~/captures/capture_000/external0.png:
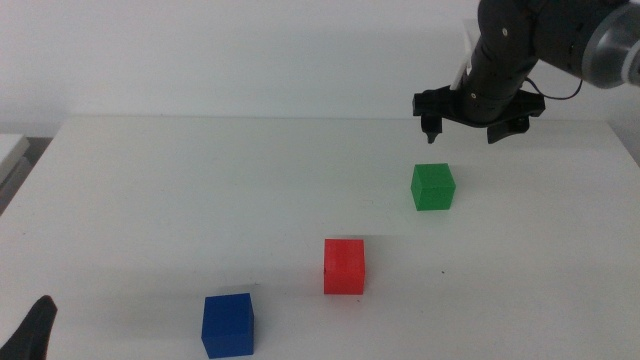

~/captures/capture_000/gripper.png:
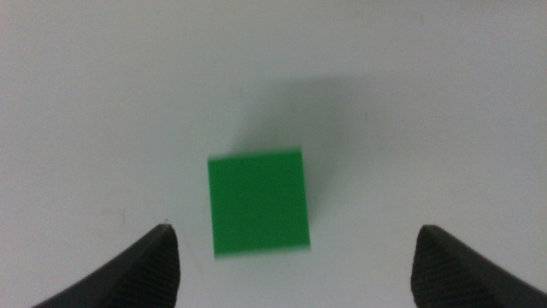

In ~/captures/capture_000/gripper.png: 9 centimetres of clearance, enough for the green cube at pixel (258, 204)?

yes

